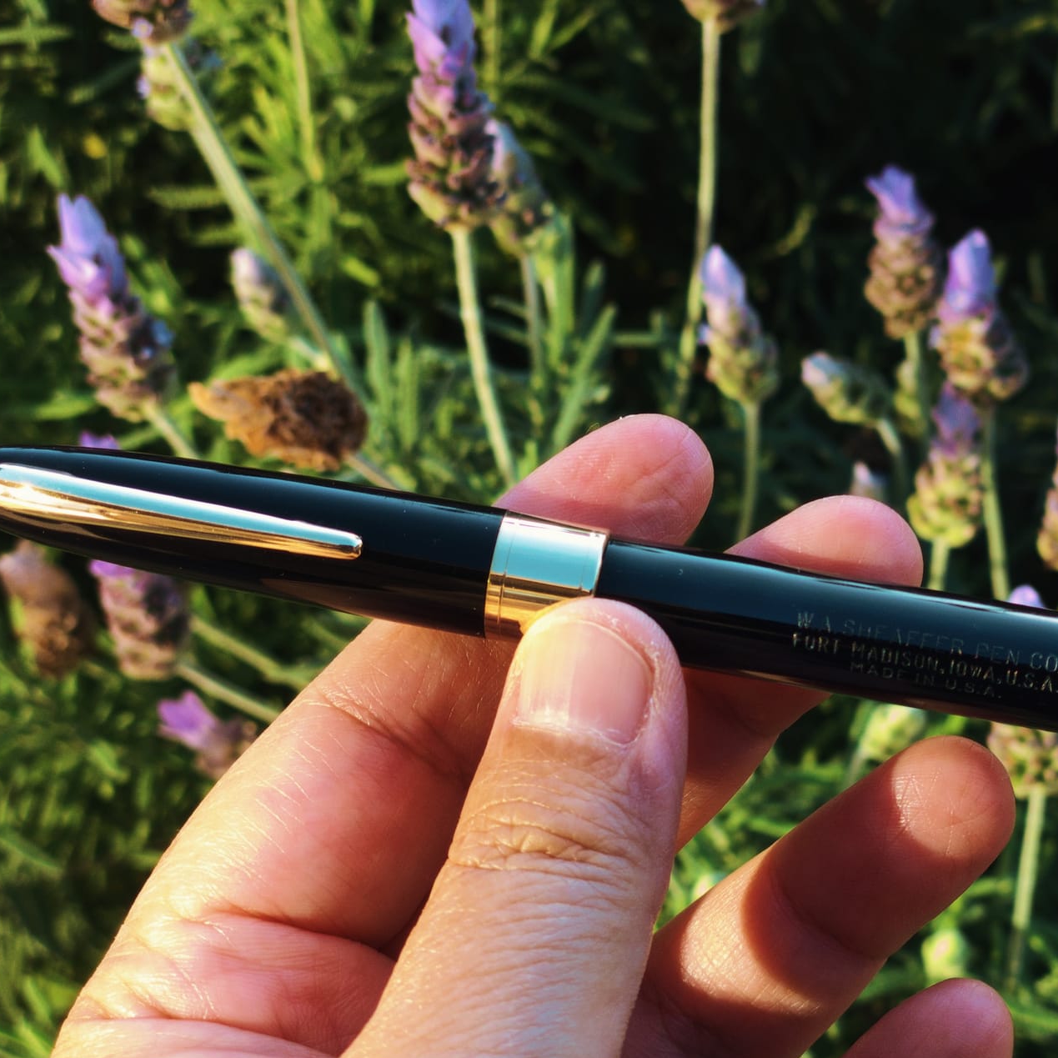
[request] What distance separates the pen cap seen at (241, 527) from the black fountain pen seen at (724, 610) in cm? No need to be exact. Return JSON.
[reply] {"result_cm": 4}
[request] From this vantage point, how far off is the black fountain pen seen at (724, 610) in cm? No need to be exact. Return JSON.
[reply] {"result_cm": 15}
